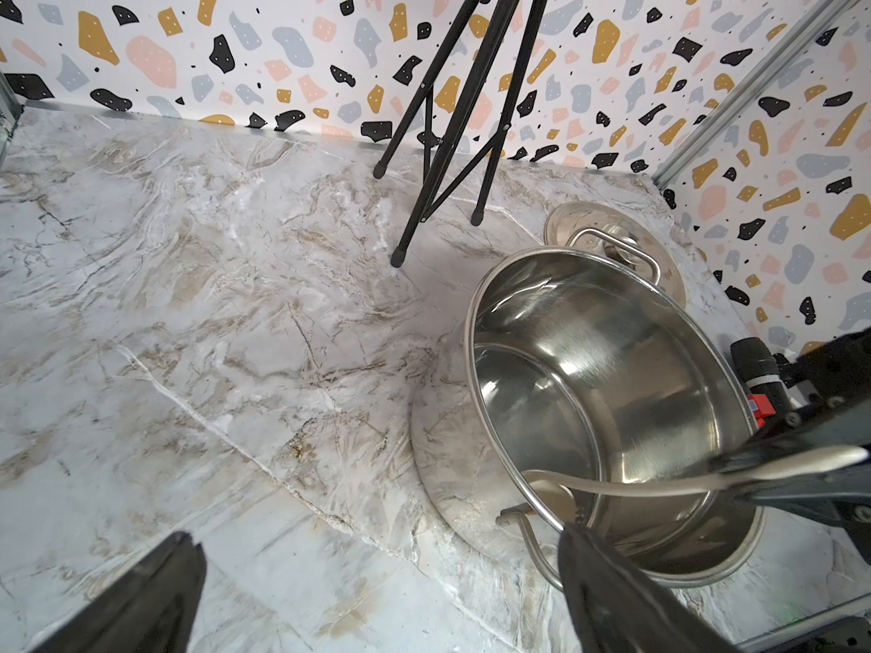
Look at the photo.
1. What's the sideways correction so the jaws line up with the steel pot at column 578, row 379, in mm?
248 millimetres to the right
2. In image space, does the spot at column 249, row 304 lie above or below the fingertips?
Above
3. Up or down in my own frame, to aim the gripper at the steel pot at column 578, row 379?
Down
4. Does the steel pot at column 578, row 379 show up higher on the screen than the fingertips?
Yes
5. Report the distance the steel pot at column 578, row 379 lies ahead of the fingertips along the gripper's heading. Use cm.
Around 33 centimetres
